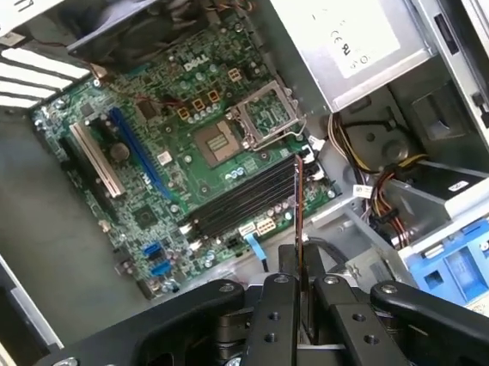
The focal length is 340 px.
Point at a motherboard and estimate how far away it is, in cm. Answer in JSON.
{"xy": [177, 149], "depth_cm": 36.7}
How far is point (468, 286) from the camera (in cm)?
23.6
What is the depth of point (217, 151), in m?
0.367
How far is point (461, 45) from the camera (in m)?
0.215
